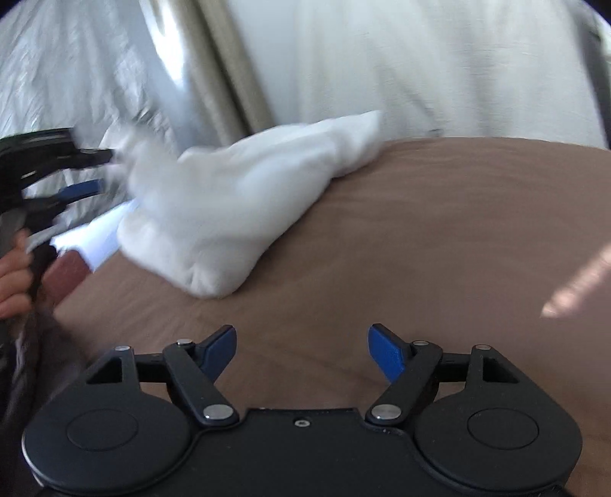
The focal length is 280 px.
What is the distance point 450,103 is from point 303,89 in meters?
0.391

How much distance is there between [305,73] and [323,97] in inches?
3.47

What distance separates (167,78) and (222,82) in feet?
0.699

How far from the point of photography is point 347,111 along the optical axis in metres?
0.627

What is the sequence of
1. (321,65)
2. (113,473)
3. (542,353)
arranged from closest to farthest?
1. (113,473)
2. (542,353)
3. (321,65)

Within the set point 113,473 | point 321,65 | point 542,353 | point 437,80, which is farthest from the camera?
point 321,65

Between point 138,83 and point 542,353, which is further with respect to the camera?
point 138,83

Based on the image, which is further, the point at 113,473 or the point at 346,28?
the point at 346,28

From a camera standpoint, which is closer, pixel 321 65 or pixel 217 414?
pixel 217 414

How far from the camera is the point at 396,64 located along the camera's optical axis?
1.595ft

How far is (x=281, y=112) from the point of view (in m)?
1.043

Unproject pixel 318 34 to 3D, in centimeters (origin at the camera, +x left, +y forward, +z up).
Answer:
(-3.5, 54.6, 58.5)

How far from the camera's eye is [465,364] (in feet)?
0.267

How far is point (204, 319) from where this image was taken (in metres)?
0.235

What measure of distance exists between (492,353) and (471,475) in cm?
5.6

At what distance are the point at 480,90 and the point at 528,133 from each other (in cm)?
13.7

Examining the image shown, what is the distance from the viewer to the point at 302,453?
0.047 meters

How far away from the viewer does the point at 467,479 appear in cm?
3.4

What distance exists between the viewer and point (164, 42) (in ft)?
2.271

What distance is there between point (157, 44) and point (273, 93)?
52.0 centimetres

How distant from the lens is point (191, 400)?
0.062m

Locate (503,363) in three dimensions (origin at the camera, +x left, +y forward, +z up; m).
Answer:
(-0.064, 0.072, -0.031)

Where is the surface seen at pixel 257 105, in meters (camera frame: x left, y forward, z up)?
(0.186, 1.002, 0.643)
